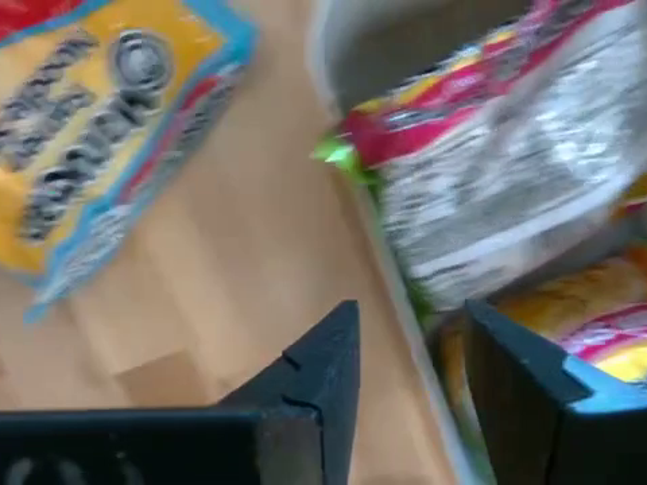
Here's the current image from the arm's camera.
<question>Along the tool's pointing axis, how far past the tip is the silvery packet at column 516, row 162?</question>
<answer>The fingertips would draw even with the silvery packet at column 516, row 162 after a forward move of 2.2 in.</answer>
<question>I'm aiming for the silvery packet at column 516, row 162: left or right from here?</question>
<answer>To line up with the silvery packet at column 516, row 162, the gripper must shift right.</answer>
